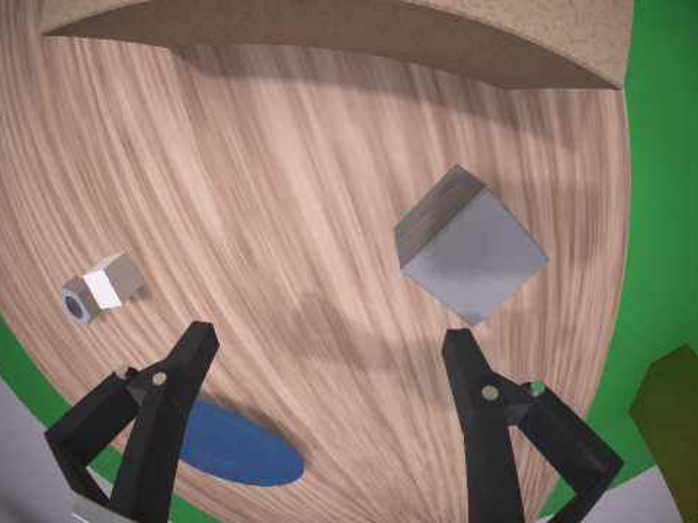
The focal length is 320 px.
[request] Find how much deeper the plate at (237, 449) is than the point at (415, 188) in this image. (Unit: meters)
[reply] 0.122 m
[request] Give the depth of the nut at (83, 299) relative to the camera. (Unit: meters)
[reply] 0.172 m
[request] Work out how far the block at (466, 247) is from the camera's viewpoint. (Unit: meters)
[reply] 0.106 m
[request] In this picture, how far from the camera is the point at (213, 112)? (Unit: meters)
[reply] 0.128 m
